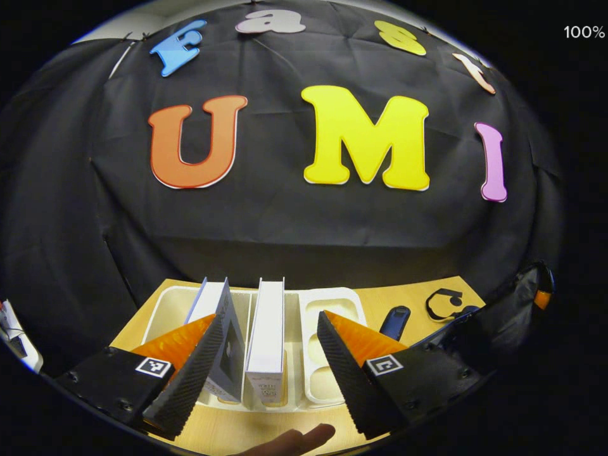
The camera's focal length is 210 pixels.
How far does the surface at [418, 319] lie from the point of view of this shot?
45.1 centimeters.
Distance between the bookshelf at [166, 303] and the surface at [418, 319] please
62.6 centimeters.
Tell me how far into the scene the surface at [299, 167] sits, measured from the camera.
48.0 centimeters.
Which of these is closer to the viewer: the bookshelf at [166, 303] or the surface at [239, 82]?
The bookshelf at [166, 303].
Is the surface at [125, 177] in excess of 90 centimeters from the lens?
No.
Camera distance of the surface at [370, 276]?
61.8 centimeters.
